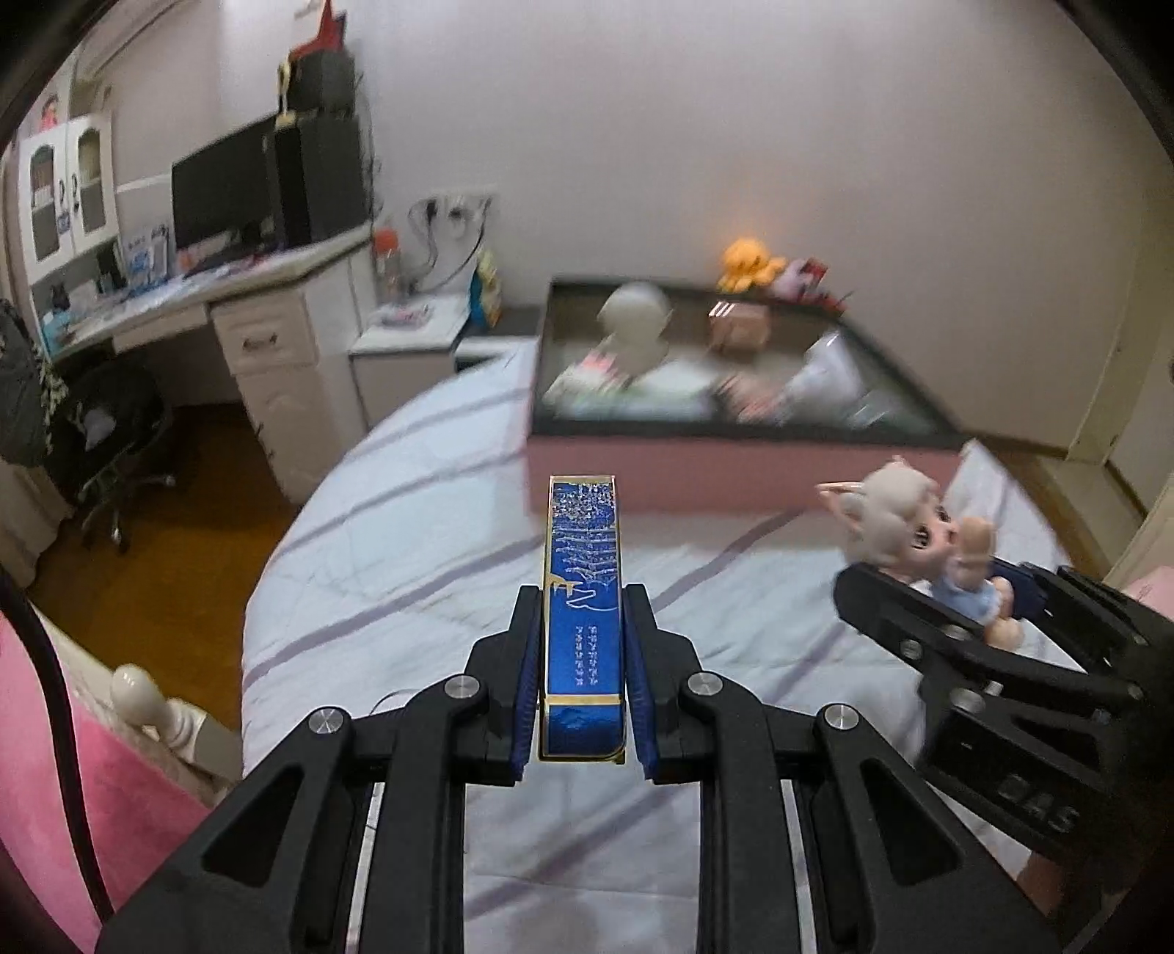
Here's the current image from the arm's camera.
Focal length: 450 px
Input: In a mirrored copy of the camera image, which side of the white figurine at (633, 319) would the doll at (902, 531) appear on: left or right?
Output: left
Input: After a 90-degree counterclockwise rotation of the image, is the white figurine at (633, 319) positioned below or above the doll at (902, 531)?
Output: below
Input: Reading the image line by line, starting at the top like a page of text, which of the white figurine at (633, 319) or the doll at (902, 531) comes later?
Output: the doll
Input: Which statement about distance from the camera is false: the white figurine at (633, 319) is nearer or the doll at (902, 531) is nearer?
Output: the white figurine is nearer
